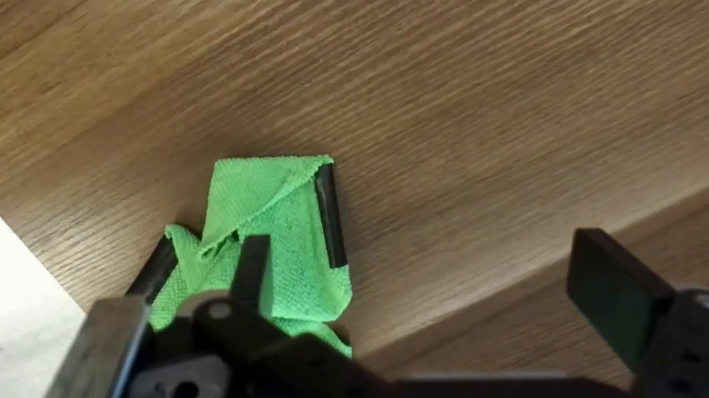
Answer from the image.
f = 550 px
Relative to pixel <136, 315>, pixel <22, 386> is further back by 110.7 cm.
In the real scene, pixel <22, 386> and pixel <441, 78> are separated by 133.6 cm, point to point.
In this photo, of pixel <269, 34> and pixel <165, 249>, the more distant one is pixel <165, 249>.
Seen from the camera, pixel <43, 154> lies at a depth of 26.2 cm.
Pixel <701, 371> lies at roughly 9.8 cm from the camera.
